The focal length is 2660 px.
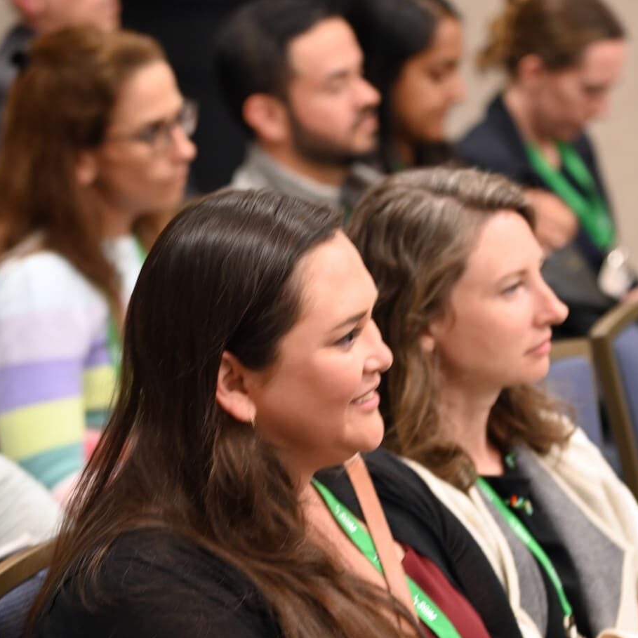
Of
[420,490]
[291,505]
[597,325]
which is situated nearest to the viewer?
[291,505]

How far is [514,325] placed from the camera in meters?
3.55

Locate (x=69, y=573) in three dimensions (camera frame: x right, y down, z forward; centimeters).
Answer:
(-24, 24, 252)

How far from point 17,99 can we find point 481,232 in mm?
1712

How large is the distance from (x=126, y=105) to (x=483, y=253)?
166 centimetres

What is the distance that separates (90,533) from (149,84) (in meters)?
2.62

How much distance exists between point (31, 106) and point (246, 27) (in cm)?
138

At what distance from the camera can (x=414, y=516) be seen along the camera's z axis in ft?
10.4

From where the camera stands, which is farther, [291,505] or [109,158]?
[109,158]

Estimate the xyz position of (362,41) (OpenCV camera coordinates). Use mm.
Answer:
(113, -723, 6938)

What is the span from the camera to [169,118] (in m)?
5.19

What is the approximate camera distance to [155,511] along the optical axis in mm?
2558

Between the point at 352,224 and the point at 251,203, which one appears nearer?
the point at 251,203

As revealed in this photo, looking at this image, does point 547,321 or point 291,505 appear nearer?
point 291,505

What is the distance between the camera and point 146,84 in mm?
5109

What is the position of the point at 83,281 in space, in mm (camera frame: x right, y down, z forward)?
(-424, -67, 4781)

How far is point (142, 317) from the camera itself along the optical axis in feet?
8.64

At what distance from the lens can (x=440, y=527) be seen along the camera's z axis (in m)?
3.20

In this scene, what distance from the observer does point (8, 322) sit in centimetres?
465

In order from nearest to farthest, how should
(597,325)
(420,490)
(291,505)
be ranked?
(291,505) < (420,490) < (597,325)

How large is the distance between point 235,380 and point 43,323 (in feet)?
6.53

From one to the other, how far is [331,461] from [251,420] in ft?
0.49

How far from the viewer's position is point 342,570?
8.80ft
